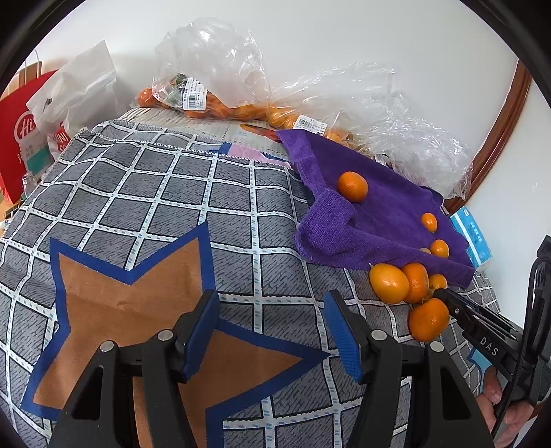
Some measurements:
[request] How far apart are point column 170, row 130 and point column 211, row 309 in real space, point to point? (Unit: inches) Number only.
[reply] 9.1
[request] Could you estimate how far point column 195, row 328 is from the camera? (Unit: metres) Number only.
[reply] 0.077
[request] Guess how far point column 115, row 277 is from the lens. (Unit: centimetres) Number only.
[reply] 10.1
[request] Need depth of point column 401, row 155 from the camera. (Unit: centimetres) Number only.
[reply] 34.6
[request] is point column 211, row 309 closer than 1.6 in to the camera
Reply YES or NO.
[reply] NO.
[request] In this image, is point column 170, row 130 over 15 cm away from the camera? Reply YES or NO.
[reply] YES.
